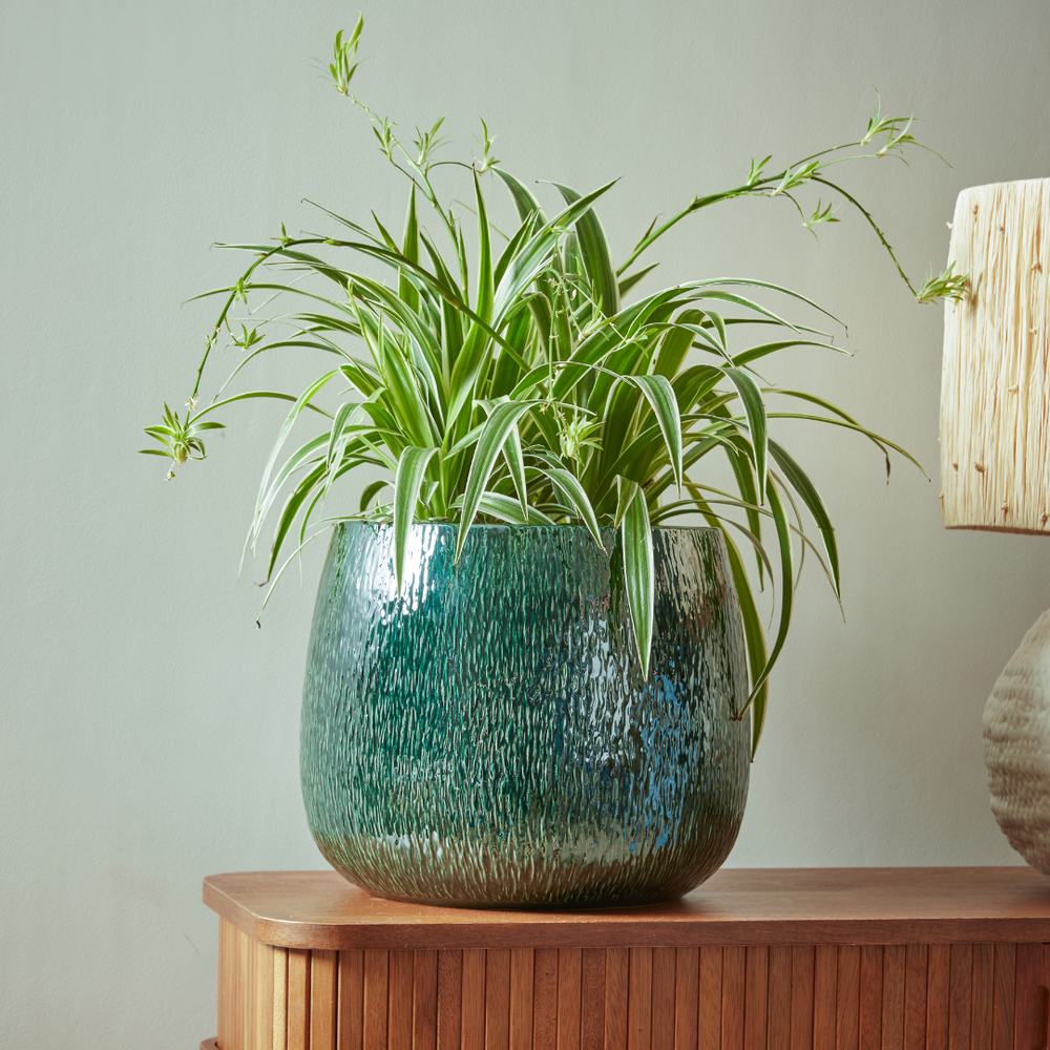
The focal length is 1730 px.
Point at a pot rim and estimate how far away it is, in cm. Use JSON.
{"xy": [515, 526], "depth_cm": 109.1}
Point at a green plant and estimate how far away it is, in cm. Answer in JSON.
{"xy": [541, 374], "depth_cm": 110.7}
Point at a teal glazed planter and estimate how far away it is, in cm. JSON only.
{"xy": [524, 717], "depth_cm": 107.6}
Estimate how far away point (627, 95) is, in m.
1.43
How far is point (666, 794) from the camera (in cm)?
109.0
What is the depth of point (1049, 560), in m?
1.49
